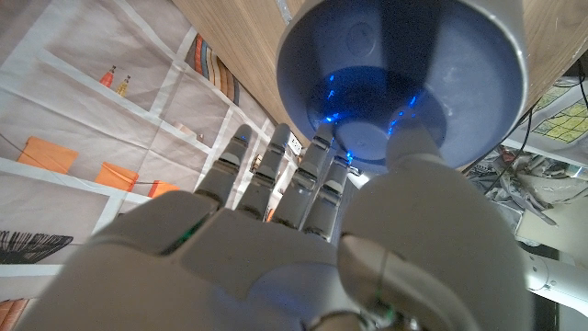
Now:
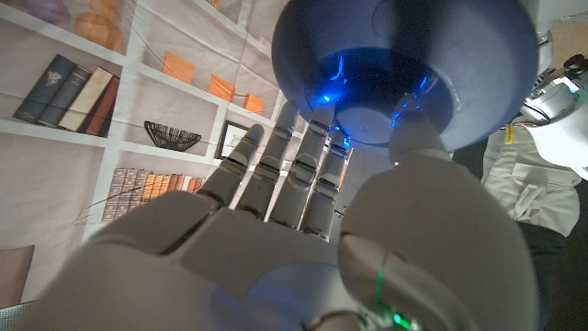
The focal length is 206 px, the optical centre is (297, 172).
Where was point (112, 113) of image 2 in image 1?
out of view
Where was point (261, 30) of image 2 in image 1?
[180, 118]
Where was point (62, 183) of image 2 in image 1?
out of view
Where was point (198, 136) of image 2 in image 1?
[68, 238]
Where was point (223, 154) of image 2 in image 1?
hidden
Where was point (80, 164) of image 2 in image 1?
out of view
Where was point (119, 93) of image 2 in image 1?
out of view
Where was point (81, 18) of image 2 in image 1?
out of view
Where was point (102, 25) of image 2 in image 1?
out of view
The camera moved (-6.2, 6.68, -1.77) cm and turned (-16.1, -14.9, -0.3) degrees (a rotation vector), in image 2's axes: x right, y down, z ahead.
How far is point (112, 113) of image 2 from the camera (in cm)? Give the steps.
In image 1: out of view, so can't triangulate
Estimated depth: about 37.2 cm
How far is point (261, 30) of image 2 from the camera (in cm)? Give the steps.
In image 1: (180, 118)
Lens distortion: small, but non-square pixels can throw off triangulation
Estimated depth: about 52.6 cm
